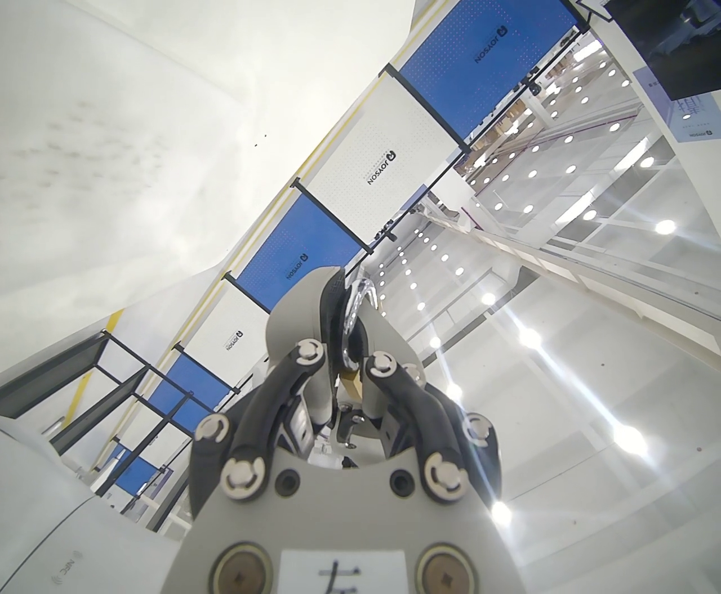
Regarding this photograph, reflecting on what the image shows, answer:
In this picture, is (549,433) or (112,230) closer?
(112,230)

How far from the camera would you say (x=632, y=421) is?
5693 millimetres

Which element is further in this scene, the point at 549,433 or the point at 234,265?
the point at 549,433

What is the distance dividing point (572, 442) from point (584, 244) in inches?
224.43

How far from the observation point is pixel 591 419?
253.69 inches

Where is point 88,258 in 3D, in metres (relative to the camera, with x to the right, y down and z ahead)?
(-0.239, -0.036, 0.233)

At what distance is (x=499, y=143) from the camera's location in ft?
37.176

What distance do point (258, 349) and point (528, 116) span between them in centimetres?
1374.9

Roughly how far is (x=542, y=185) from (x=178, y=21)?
1276.5 centimetres

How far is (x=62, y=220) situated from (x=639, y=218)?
413.78 inches

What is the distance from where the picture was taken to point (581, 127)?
9.072 metres

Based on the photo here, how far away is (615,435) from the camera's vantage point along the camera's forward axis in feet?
19.256

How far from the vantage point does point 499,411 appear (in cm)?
837.7

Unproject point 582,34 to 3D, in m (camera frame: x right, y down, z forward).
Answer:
(2.070, -2.352, 2.085)

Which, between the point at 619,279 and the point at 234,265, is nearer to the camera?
the point at 234,265

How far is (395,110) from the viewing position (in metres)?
2.640

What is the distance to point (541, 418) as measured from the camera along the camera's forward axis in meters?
7.416

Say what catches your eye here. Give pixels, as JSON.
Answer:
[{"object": "lock", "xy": [361, 289]}]
